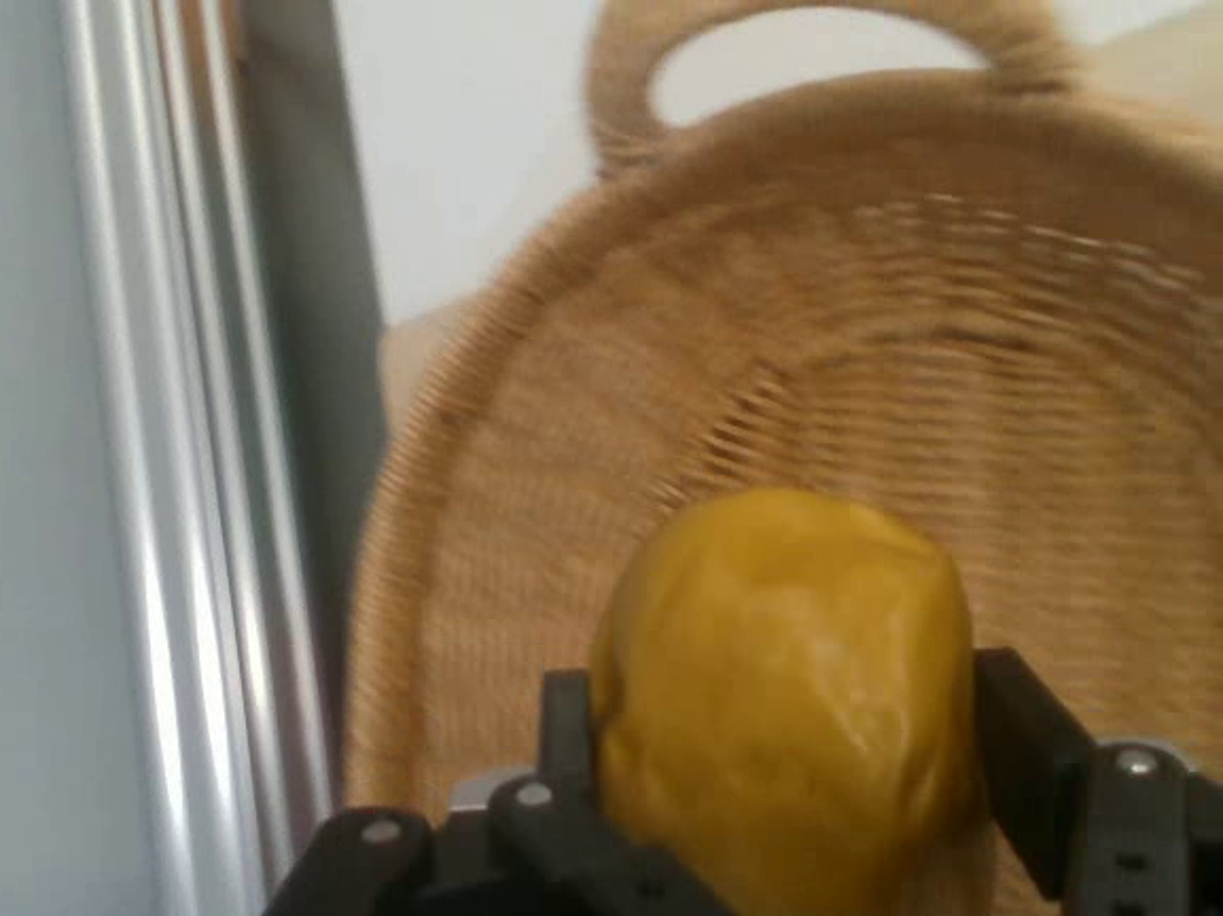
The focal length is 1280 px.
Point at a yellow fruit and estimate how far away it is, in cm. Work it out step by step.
Pixel: (791, 700)
Edges: (597, 720), (971, 695)
Apparent span = √((971 - 597)² + (720 - 695)²) = 375 px
Real span ≈ 4.7 cm
Depth = focal length × real span / apparent span = 1280 × 4.7 / 375 = 16.0 cm
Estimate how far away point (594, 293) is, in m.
0.34
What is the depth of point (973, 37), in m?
0.27
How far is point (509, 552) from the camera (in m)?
0.37
